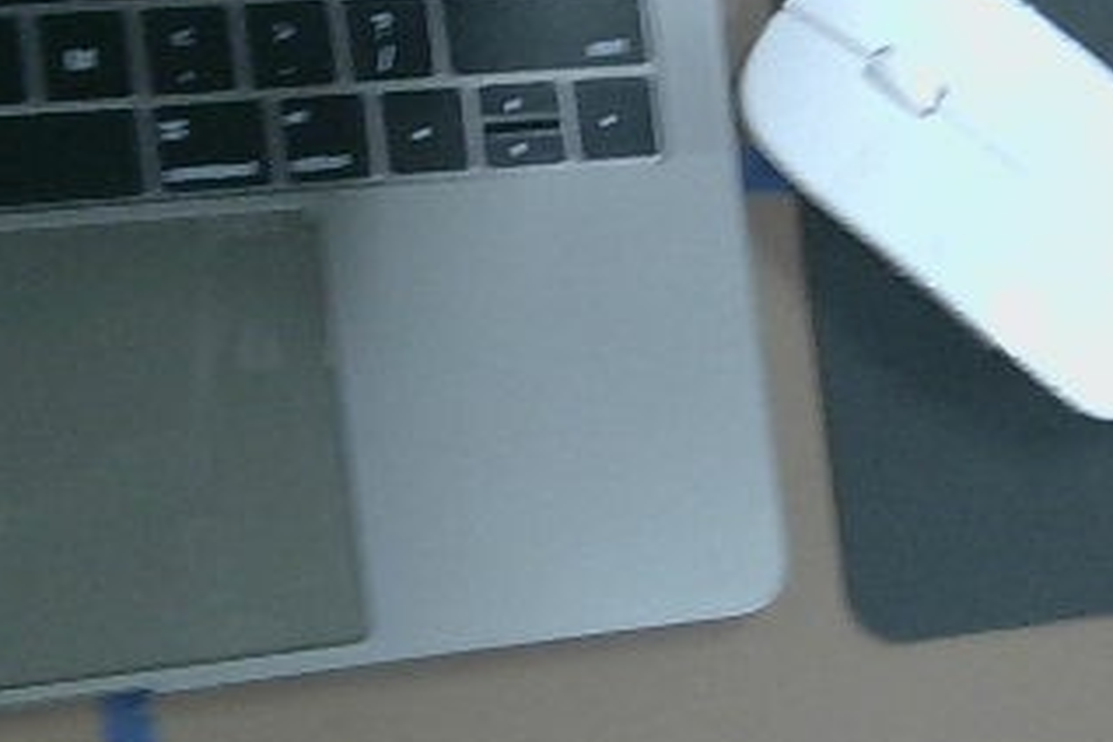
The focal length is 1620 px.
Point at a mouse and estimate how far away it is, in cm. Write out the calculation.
Pixel: (911, 92)
Edges: (914, 280), (1093, 56)
Apparent size = sqrt((1093 - 914)^2 + (280 - 56)^2) = 287 px
Real size ≈ 5.8 cm
Depth = focal length * real size / apparent size = 1620 * 5.8 / 287 = 32.7 cm
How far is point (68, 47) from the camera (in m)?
0.310
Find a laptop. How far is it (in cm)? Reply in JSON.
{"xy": [103, 208], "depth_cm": 31.2}
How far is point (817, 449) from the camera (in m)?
0.339
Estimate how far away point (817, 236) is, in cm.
34.0
